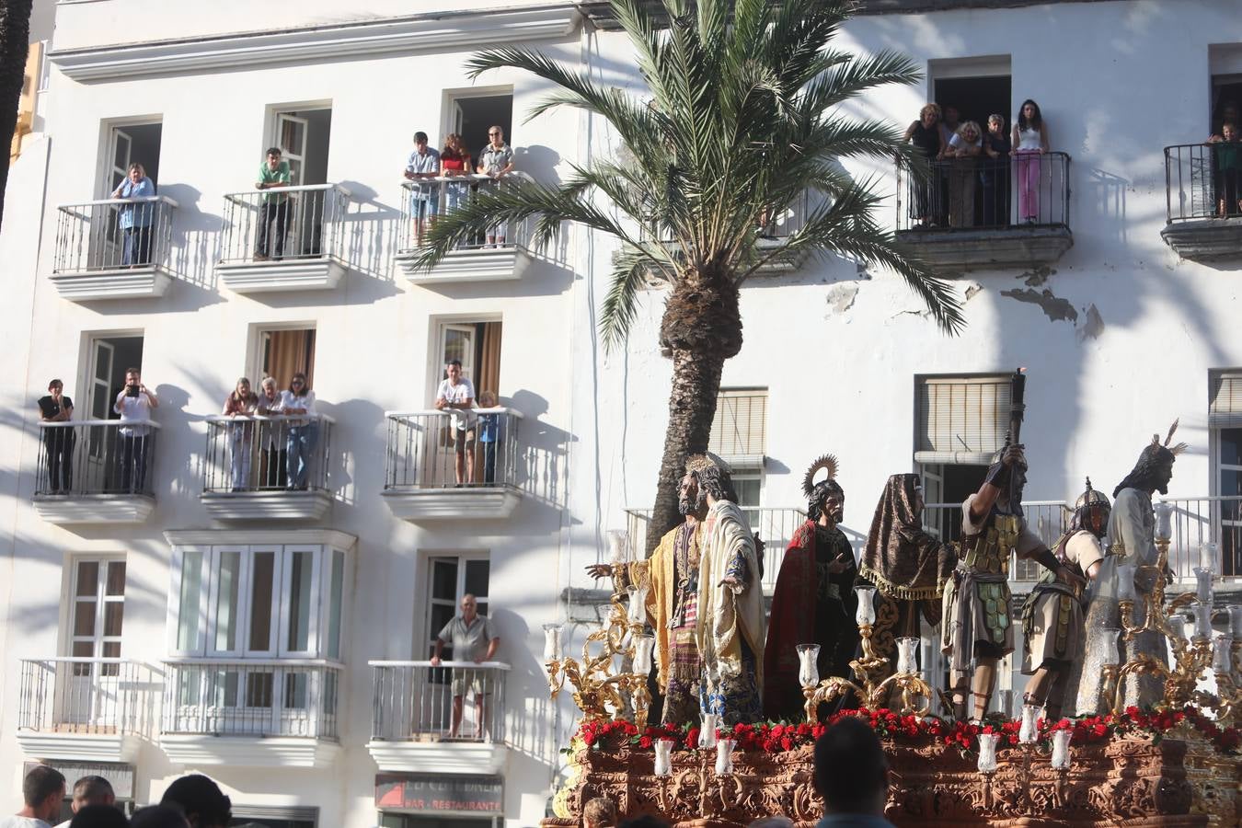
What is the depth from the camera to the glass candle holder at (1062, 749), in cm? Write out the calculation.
Edges: (1062, 729), (1059, 770)
Actual span across the line of sight ≈ 24.8 cm
Span in pixels = √((1062 − 1059)² + (770 − 729)²) = 41 px
Focal length ≈ 1990 px
Depth = focal length × actual span / span in pixels = 1990 × 24.8 / 41 = 1203.7 cm
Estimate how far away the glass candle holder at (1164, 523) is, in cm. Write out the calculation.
Edges: (1164, 501), (1162, 539)
Actual span across the line of sight ≈ 25.0 cm
Span in pixels = √((1164 − 1162)² + (539 − 501)²) = 38 px
Depth = focal length × actual span / span in pixels = 1990 × 25.0 / 38 = 1309.2 cm
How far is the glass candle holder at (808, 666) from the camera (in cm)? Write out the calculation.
Edges: (808, 643), (808, 688)
Actual span across the line of sight ≈ 28.2 cm
Span in pixels = 688 − 643 = 45 px
Depth = focal length × actual span / span in pixels = 1990 × 28.2 / 45 = 1247.1 cm
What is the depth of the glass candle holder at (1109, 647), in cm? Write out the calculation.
Edges: (1111, 628), (1110, 666)
Actual span across the line of sight ≈ 23.8 cm
Span in pixels = √((1111 − 1110)² + (666 − 628)²) = 38 px
Depth = focal length × actual span / span in pixels = 1990 × 23.8 / 38 = 1246.4 cm
